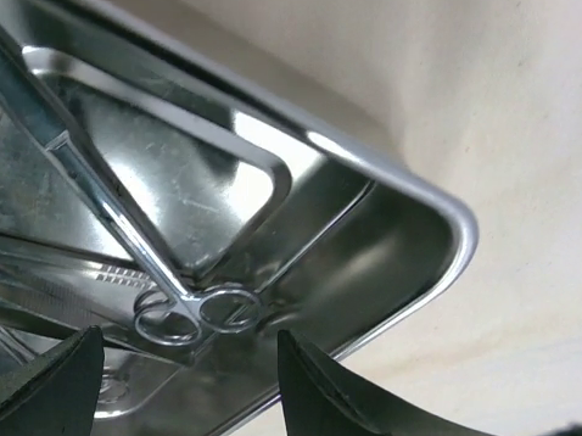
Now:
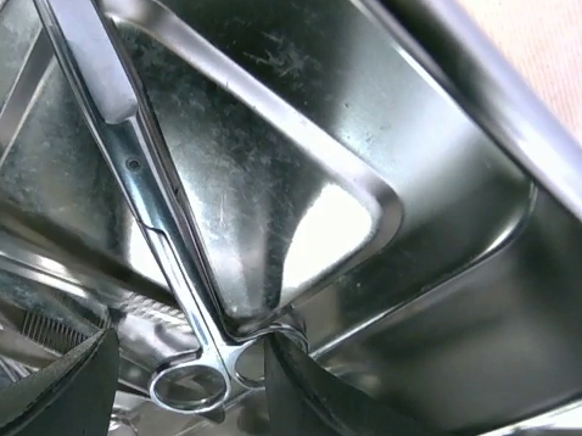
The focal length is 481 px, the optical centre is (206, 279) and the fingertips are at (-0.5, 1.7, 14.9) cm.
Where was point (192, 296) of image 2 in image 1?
[152, 261]
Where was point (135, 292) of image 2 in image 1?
[106, 264]
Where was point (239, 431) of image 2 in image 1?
[214, 371]
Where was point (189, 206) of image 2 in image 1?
[130, 195]
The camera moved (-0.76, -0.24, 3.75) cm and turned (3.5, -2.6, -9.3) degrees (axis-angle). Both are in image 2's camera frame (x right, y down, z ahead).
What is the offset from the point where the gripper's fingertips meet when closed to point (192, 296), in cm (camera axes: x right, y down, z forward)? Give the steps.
In image 1: (152, 261)
Lens distortion: small, but the parallax is too slight for a reliable depth
Depth ≈ 13.3 cm
Right of the camera = (x − centre x) × depth / focal length = (192 − 206) × 13.3 / 481 = -0.4 cm
Down from the camera = (y − centre y) × depth / focal length = (296 − 279) × 13.3 / 481 = 0.5 cm
Offset = (right, down, depth) − fingertips = (-0.4, 0.5, 13.3) − (-0.5, 1.7, 14.9) = (0.1, -1.2, -1.6) cm
Would closing now pinch that exact spot? no
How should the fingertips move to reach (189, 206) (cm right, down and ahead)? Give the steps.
In image 1: (130, 195)
Lens distortion: small, but the parallax is too slight for a reliable depth
Depth ≈ 11.7 cm
Right of the camera = (x − centre x) × depth / focal length = (189 − 206) × 11.7 / 481 = -0.4 cm
Down from the camera = (y − centre y) × depth / focal length = (206 − 279) × 11.7 / 481 = -1.8 cm
Offset = (right, down, depth) − fingertips = (-0.4, -1.8, 11.7) − (-0.5, 1.7, 14.9) = (0.1, -3.5, -3.2) cm
Would closing now pinch that exact spot? no
